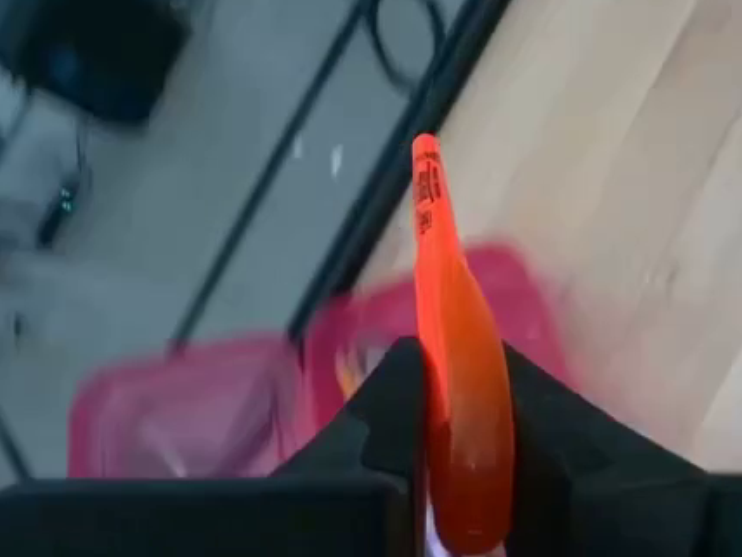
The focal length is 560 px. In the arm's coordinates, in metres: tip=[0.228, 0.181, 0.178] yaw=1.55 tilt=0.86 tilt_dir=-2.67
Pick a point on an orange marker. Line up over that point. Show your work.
Orange marker: at (470, 452)
Spot straight below the gripper: (621, 439)
Offset right in the image ~ 0.013 m (as if seen from straight overhead; perspective puts the point's pixel left of the landing spot)
Offset up in the image ~ -0.019 m
Image right, in the arm's axes = (cos(yaw), sin(yaw)) = (cos(1.55), sin(1.55)) = (0.021, 1.000)
Image up, in the arm's axes = (-sin(yaw), cos(yaw)) = (-1.000, 0.021)
Move = offset right * image right + offset up * image up = 0.013 * (0.021, 1.000) + (-0.019) * (-1.000, 0.021) = (0.019, 0.013) m
Goal = tip + move = (0.228, 0.181) + (0.019, 0.013) = (0.247, 0.194) m
Length of the move = sqrt(0.019**2 + 0.013**2) = 0.023 m
Already lined up (within 0.02 m)? 0.023 >= 0.02, so no
